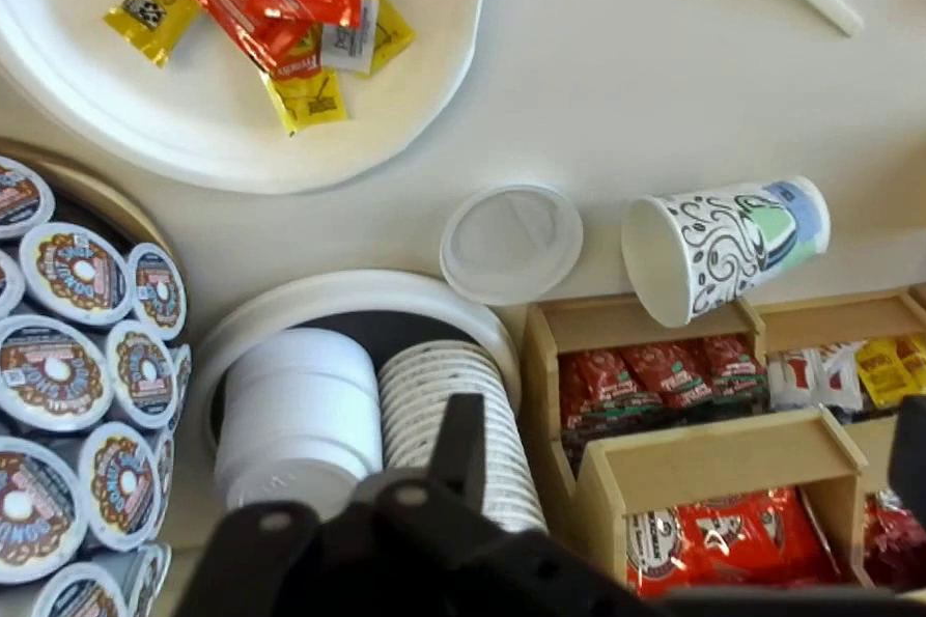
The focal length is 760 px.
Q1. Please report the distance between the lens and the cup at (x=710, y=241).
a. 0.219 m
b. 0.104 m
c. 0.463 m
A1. c

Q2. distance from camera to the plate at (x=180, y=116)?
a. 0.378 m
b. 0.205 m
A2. a

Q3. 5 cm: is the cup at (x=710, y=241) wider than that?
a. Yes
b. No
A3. a

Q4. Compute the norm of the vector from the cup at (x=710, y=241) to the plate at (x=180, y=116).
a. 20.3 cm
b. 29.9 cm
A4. b

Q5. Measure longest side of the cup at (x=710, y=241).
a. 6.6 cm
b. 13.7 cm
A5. b

